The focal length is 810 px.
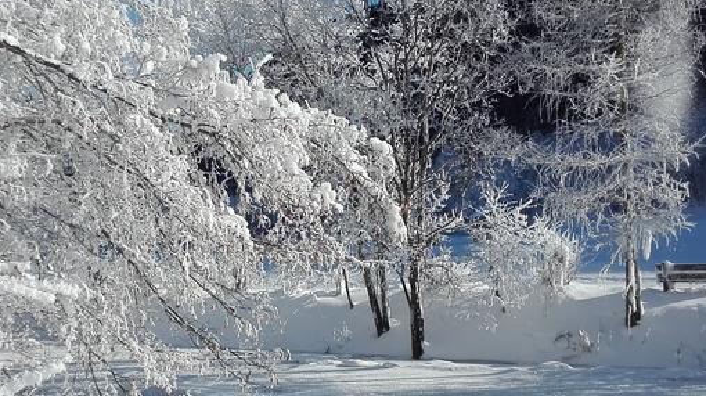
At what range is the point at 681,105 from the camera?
15765 mm

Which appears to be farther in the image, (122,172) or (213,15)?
(213,15)

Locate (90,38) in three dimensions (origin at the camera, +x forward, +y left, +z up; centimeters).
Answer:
(341, 110, 66)

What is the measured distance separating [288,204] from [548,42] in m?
12.2

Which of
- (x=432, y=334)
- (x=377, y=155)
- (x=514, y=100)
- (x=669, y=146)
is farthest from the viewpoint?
(x=514, y=100)

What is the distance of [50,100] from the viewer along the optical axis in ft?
10.5

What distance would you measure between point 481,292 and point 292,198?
1434 cm

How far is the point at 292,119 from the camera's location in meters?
3.30

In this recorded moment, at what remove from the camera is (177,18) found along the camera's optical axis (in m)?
3.99

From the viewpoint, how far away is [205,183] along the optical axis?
3455 millimetres

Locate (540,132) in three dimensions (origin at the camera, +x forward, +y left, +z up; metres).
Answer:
(38.73, -8.76, 3.02)

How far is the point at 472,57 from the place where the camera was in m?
16.6

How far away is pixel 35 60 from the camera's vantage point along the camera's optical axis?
3.00 meters

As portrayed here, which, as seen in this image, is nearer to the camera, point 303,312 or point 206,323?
point 206,323

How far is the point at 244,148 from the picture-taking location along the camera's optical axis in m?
3.35

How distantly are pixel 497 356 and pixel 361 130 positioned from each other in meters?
13.5

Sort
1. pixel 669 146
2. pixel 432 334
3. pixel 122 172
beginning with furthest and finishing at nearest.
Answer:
pixel 432 334 > pixel 669 146 > pixel 122 172

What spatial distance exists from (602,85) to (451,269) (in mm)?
4734

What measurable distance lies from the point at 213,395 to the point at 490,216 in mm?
7224

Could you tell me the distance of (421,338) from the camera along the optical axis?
55.1ft

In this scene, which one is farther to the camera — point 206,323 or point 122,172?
point 206,323

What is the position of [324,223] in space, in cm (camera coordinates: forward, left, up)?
(412, 15, -13)

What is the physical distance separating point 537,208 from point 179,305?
23.4 m
